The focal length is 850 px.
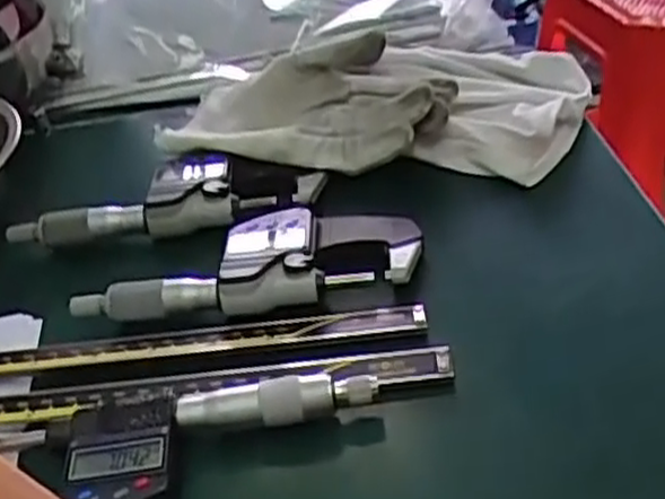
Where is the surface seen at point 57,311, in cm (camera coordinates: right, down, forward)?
(-12.6, 2.8, 39.4)

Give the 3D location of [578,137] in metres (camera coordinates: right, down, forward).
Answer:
(0.134, -0.061, 0.457)

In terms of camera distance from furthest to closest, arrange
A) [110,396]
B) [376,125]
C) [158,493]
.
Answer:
1. [376,125]
2. [110,396]
3. [158,493]

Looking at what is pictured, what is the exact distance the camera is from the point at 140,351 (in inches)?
14.33

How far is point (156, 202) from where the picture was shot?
419 mm

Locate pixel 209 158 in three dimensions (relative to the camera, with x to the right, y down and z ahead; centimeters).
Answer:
(-6.6, -4.9, 45.7)

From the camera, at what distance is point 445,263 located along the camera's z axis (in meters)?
0.396

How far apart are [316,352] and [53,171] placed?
281 millimetres

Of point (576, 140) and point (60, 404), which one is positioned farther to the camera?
point (576, 140)

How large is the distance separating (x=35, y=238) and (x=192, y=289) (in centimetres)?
10.5

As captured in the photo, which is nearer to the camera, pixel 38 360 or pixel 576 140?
pixel 38 360

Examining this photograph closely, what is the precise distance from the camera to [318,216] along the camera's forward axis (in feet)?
1.351

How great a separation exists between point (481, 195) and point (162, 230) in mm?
163

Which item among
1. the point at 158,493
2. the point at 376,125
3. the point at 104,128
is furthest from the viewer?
the point at 104,128

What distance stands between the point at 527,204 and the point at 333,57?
133 mm

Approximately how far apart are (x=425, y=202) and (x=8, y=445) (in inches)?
8.55

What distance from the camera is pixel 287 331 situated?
36.5 centimetres

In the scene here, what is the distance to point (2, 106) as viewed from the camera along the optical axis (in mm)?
471

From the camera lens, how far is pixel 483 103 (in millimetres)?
465

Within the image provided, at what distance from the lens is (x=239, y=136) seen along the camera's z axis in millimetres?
454

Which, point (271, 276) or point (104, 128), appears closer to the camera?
point (271, 276)

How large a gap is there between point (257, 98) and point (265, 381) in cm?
20.2

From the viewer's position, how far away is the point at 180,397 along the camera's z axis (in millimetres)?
334
